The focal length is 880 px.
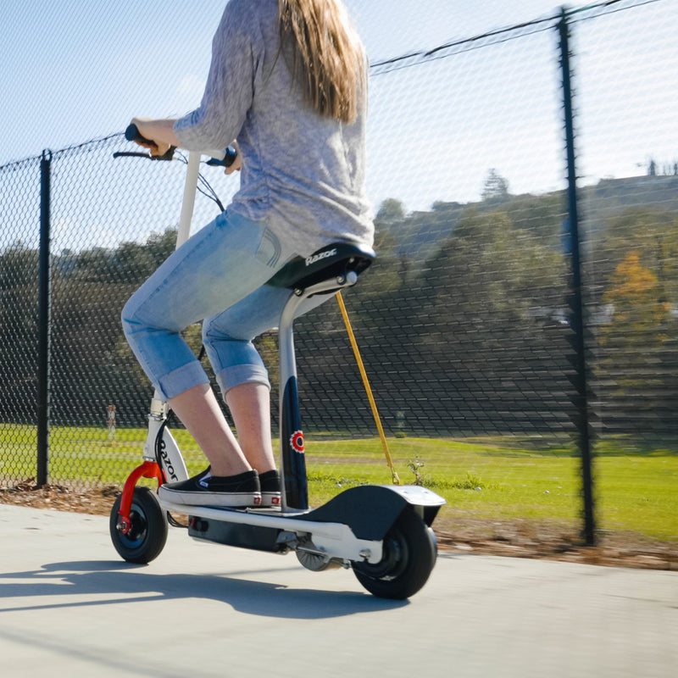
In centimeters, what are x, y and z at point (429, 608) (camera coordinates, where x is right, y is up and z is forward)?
(23, -69, 226)

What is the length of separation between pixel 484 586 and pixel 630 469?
6.60 feet

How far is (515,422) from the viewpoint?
3.75 metres

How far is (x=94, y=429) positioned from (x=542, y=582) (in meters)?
3.61

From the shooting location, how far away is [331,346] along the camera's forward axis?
4.45 meters

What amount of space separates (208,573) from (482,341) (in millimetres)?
1681

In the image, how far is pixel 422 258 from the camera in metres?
4.11

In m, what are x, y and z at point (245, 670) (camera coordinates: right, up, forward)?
(-0.18, -0.65, 1.73)

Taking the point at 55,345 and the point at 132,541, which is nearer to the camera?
the point at 132,541

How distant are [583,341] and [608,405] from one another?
268 millimetres

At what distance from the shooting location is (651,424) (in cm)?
339

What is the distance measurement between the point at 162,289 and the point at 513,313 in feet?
6.08

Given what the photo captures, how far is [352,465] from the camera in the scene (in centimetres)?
551

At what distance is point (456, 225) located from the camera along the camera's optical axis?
4.05 m

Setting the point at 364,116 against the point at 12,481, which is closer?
the point at 364,116

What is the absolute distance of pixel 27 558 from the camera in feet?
9.98

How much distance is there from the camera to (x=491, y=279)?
3.90 metres

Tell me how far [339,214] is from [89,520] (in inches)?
90.1

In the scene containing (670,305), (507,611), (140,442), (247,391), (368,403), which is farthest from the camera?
(140,442)

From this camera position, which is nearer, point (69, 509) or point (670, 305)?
point (670, 305)

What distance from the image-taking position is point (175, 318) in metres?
2.50

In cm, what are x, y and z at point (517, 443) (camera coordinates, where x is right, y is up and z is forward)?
(78, -46, 385)

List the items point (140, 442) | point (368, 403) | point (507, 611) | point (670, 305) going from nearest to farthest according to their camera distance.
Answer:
point (507, 611)
point (670, 305)
point (368, 403)
point (140, 442)
